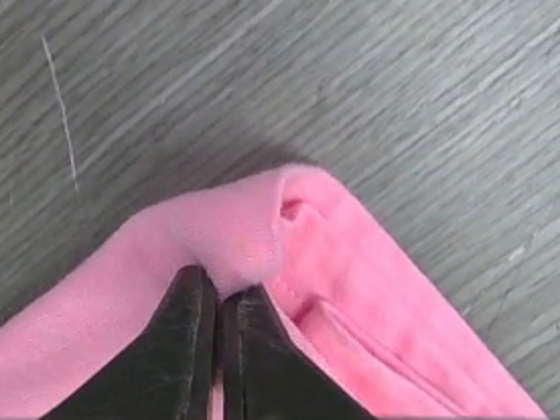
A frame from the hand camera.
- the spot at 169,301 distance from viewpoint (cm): 13
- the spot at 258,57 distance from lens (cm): 15
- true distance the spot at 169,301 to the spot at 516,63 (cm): 8
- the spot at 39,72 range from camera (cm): 15
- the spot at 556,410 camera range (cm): 18
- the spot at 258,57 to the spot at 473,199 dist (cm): 5
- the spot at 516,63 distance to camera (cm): 16
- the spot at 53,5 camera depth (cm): 15
